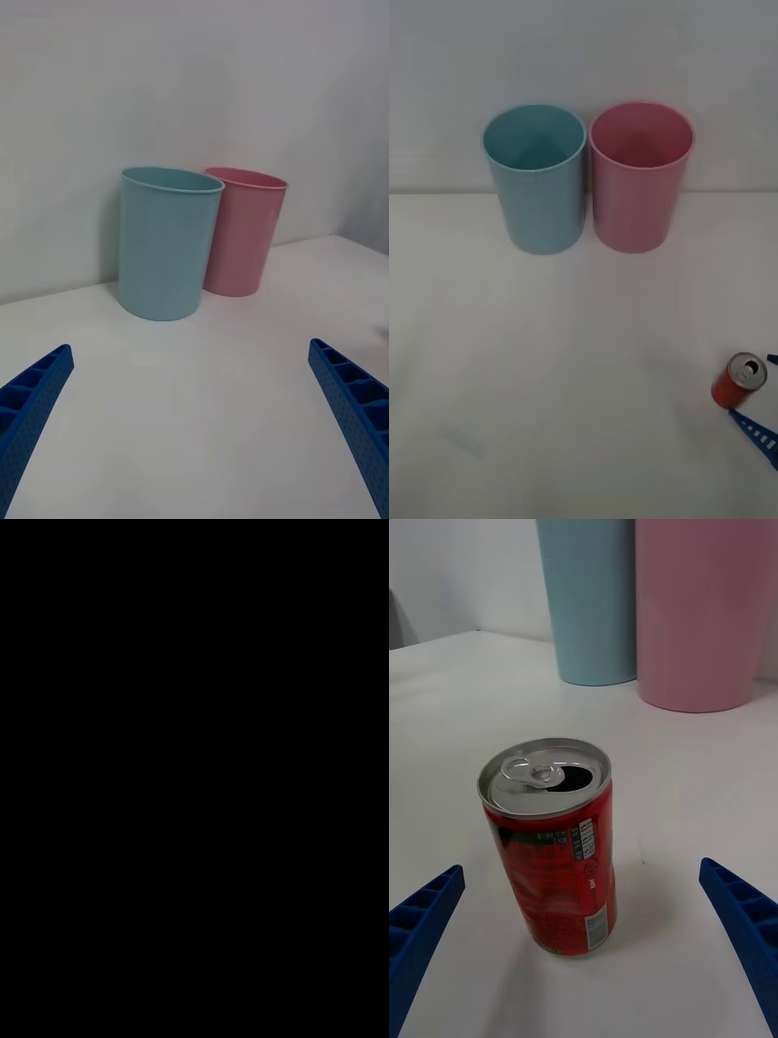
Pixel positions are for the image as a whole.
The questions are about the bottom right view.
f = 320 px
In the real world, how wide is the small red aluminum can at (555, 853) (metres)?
Approx. 0.047 metres
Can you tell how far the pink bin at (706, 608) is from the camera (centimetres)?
Approx. 31.6 centimetres
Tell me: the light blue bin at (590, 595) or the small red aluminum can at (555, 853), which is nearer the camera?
The small red aluminum can
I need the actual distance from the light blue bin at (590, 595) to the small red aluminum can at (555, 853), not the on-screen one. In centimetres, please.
Approx. 40.0 centimetres
